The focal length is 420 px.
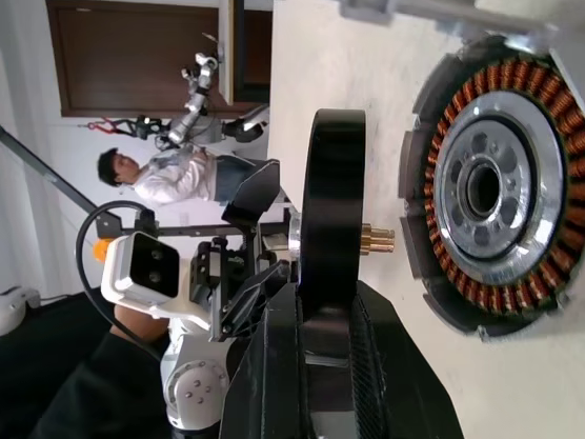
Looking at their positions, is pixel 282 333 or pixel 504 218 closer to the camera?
pixel 282 333

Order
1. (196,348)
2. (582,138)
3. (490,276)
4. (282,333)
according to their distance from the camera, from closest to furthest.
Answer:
(282,333) → (582,138) → (490,276) → (196,348)

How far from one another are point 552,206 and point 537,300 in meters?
0.028

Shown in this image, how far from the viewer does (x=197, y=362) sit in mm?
310

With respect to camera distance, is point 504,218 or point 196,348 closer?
point 504,218

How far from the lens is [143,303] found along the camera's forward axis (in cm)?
27.3

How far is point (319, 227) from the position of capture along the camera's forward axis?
8.9 centimetres

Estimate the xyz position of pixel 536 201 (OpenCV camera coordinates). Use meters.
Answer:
(0.066, -0.005, 0.115)

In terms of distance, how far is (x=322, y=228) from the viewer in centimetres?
8.9

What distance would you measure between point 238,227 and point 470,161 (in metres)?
0.216

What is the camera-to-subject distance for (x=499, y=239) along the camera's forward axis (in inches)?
5.01

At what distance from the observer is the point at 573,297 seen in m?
0.125

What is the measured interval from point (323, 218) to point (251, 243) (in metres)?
0.232

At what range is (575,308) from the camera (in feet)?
0.413

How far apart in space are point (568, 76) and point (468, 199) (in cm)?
4.9

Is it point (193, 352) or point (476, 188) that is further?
point (193, 352)

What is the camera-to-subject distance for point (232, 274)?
0.290 metres

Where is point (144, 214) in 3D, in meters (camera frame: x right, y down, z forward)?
(-0.115, -0.004, 0.319)

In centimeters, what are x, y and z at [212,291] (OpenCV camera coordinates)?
(-5.6, 4.9, 28.4)

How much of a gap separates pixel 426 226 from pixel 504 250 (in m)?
0.050

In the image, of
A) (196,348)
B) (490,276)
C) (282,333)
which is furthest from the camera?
(196,348)

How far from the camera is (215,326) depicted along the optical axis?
0.264 meters

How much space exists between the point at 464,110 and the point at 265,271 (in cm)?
12.9
